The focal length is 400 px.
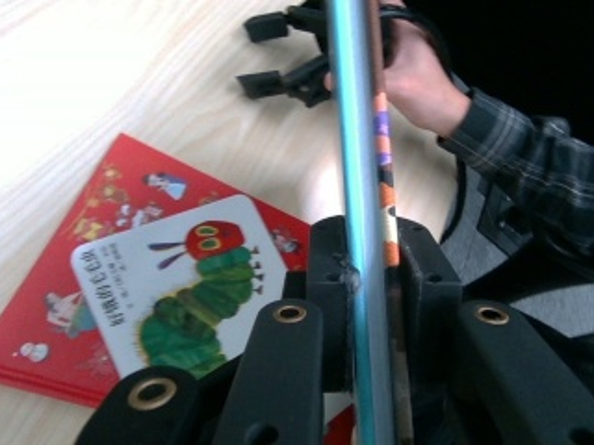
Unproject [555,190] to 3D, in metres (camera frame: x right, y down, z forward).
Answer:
(0.240, -0.030, 0.353)

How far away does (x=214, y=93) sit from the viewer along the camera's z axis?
0.369 meters

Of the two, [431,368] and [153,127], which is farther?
[153,127]

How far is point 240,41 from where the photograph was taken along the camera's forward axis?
0.403 metres

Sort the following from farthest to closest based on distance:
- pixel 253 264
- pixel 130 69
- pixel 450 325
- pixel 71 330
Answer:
1. pixel 130 69
2. pixel 253 264
3. pixel 71 330
4. pixel 450 325

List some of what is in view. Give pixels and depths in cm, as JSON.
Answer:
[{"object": "smaller white caterpillar book", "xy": [179, 288], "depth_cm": 28.4}, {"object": "red book", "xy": [47, 279], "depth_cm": 25.9}]

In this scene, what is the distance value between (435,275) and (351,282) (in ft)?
0.056

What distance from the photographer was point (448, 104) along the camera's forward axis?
13.57 inches

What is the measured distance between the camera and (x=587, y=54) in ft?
1.876

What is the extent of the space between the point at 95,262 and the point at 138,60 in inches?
7.14

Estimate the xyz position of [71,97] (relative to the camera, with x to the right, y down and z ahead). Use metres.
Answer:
(-0.169, -0.094, 0.316)

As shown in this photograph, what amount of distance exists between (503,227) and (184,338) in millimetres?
1381

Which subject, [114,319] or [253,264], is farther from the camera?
[253,264]

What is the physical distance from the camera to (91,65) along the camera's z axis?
33.2 centimetres

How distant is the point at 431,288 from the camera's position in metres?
0.075

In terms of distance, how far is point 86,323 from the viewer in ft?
0.851

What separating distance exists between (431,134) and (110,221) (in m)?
0.356

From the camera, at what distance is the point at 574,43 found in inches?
22.75
